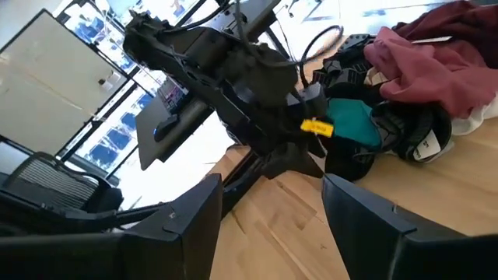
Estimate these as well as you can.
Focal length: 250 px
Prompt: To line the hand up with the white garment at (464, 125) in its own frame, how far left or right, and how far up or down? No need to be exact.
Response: The gripper should go 292 millimetres right and 52 millimetres down.

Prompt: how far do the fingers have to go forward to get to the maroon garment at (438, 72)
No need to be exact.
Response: Still 260 millimetres.

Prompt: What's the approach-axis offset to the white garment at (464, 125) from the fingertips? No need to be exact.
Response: Roughly 249 millimetres ahead of the tips.

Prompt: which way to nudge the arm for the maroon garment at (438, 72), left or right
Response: For the maroon garment at (438, 72), it's right.

